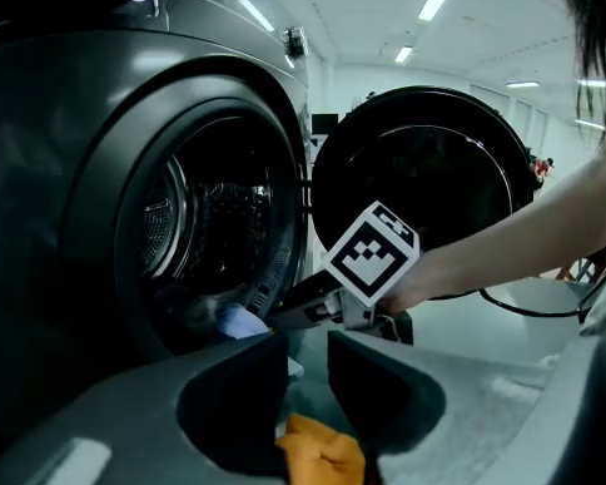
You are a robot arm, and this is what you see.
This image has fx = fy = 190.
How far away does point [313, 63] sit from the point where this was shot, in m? ~2.907 m.
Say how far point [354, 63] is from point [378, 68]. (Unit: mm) ~621 mm.
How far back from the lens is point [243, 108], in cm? ~17.0 cm.
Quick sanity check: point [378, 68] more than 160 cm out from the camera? Yes.
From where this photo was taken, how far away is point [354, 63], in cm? ~360.4 cm.
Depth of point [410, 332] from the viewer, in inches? ~8.1 in.
